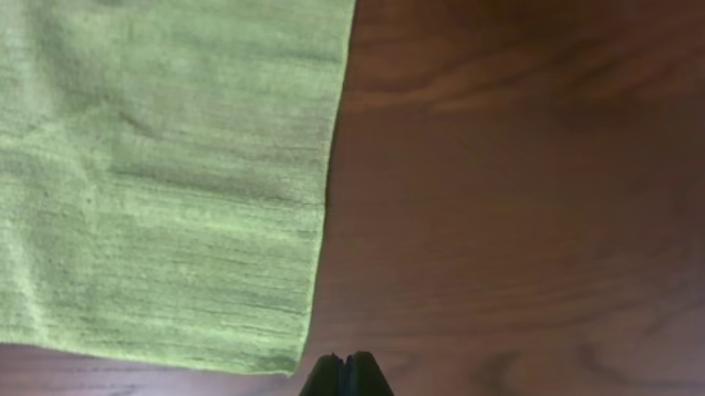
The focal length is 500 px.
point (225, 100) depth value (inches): 13.8
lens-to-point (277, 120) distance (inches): 13.9
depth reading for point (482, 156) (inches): 14.4
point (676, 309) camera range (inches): 14.8
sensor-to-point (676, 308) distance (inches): 14.8
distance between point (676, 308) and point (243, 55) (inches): 14.6
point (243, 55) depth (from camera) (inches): 13.8
